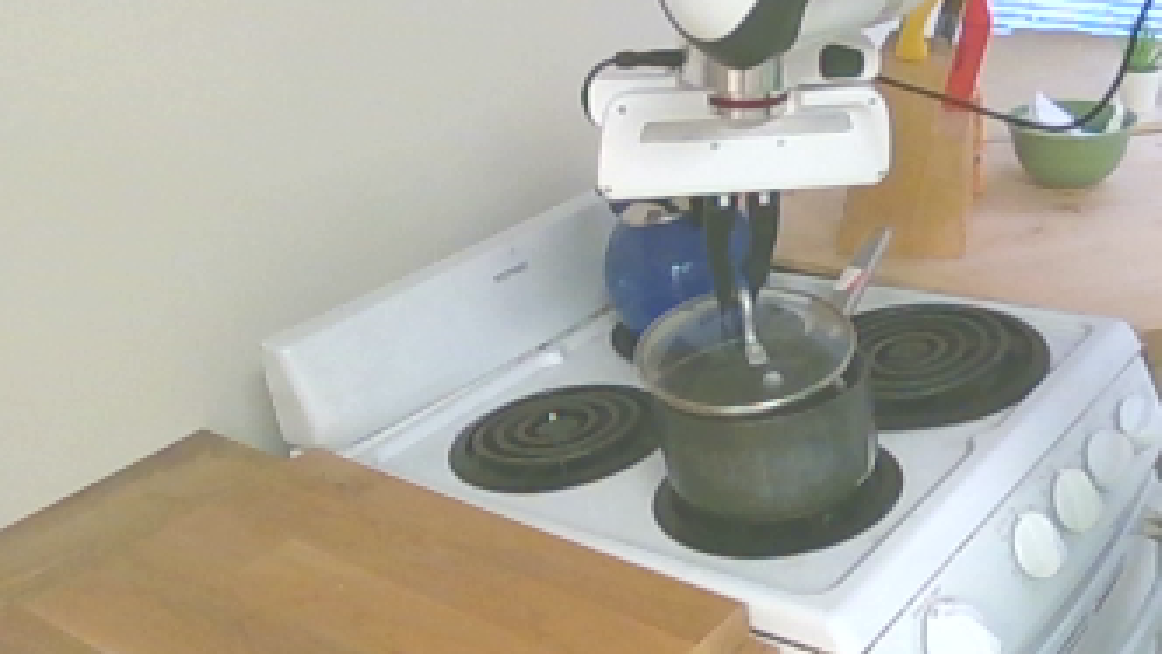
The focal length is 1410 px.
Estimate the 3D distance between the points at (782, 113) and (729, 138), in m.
0.038
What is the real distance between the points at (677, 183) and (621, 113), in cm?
6.2
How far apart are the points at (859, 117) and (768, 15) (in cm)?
21.3
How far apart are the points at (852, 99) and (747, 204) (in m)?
0.104
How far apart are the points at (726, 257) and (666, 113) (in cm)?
11.6
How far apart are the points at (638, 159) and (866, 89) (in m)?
0.156
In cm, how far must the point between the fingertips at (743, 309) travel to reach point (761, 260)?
4.6
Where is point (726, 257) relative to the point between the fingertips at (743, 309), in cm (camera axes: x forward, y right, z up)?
-3.4, -1.2, 3.6
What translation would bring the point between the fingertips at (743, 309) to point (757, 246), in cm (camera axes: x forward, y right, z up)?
-3.3, 1.0, 4.3
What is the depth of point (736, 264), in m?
0.976
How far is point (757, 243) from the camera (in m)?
0.972
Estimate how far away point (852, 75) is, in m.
0.906
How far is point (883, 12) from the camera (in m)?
0.805
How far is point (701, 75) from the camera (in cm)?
89.1
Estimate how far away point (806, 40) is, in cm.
76.9
